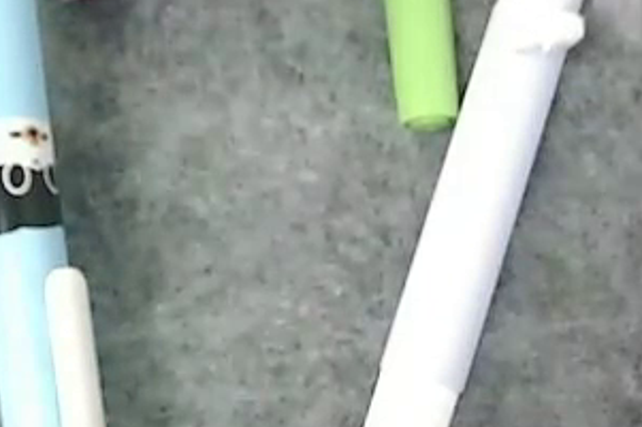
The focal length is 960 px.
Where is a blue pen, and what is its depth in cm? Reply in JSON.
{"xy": [11, 146], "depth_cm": 11.8}
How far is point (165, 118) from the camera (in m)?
0.138
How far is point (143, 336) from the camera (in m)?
0.136
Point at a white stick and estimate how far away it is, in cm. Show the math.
Pixel: (480, 233)
Endpoints: (452, 132), (533, 158)
Span in pixels = sqrt((533 - 452)**2 + (158 - 132)**2) = 85 px
True span ~ 1.2 cm
Depth = focal length * true span / span in pixels = 960 * 1.2 / 85 = 13.6 cm
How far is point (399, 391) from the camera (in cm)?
13.0
